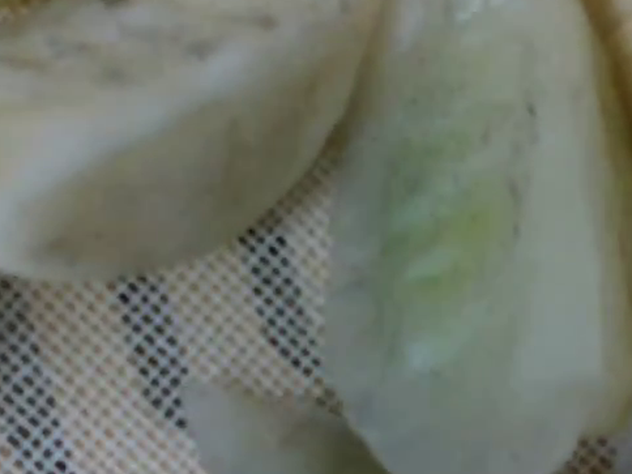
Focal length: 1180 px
Prompt: please estimate depth for pixel (559, 300)
Options: 49 mm | 102 mm
Response: 102 mm

Prompt: Camera distance of pixel (180, 201)?
Options: 105 mm | 172 mm | 63 mm | 284 mm
Response: 105 mm

Prompt: What distance separates pixel (180, 201) from pixel (522, 244)?
Options: 58 mm | 30 mm
Response: 30 mm

Prompt: What is the depth value of pixel (522, 244)?
Options: 103 mm | 72 mm | 50 mm | 34 mm
Response: 103 mm

Prompt: How far away from the viewer does pixel (594, 237) sit?
Options: 103 mm | 325 mm | 183 mm
Response: 103 mm

Prompt: what depth is pixel (46, 308) at
Options: 264 mm | 121 mm
Response: 121 mm

Prompt: What is the depth value of pixel (498, 290)?
Options: 103 mm | 148 mm
Response: 103 mm

